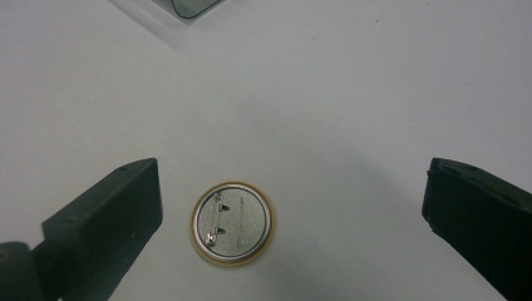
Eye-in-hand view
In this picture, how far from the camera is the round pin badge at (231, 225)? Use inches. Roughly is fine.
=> 6
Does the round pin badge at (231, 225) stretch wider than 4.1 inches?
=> Nope.
